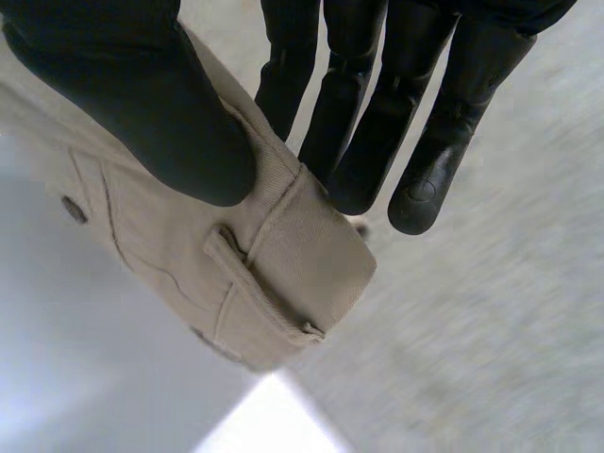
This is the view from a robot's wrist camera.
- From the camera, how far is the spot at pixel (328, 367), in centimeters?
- 56.2 cm.
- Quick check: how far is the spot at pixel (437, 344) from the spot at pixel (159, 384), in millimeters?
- 366 mm.
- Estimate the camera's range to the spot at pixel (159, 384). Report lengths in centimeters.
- 39.8 cm.
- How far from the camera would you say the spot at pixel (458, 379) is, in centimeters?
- 51.0 cm.
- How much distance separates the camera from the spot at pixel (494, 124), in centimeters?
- 51.2 cm.
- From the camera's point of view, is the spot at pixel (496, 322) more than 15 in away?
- Yes.
